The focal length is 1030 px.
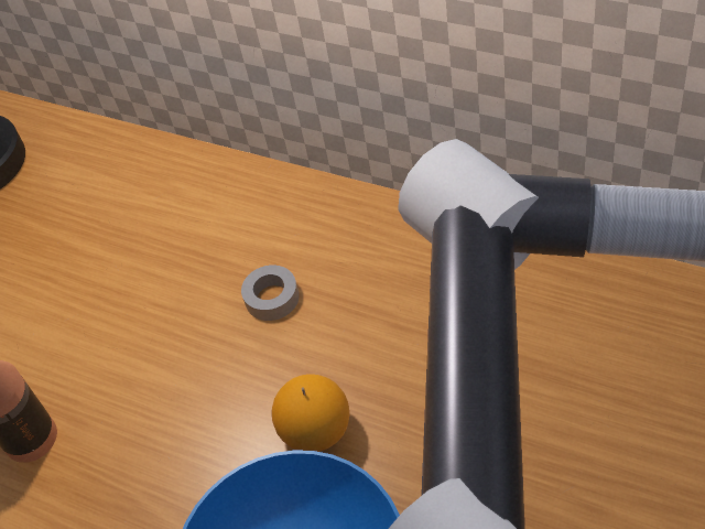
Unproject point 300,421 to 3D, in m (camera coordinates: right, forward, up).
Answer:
(-0.045, 0.892, -0.136)

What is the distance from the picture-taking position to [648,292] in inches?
39.26

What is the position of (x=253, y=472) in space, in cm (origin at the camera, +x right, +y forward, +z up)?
(-8.4, 87.4, -17.6)

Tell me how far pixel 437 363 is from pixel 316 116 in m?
0.80

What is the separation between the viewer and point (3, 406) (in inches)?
35.38

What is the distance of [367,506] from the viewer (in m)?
0.86

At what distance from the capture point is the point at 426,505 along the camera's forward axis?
46.4cm

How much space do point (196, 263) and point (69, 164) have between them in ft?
0.78

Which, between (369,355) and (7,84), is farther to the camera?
(7,84)

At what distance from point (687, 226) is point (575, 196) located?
6.7cm

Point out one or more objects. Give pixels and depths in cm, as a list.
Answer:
- bottle (4, 405): 89.9 cm

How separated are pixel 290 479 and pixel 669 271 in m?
0.42

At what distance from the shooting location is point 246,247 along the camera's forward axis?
1.10 m

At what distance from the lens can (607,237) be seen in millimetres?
623

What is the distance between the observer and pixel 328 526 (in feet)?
2.89

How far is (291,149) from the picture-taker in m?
1.38

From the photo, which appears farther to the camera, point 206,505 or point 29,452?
point 29,452
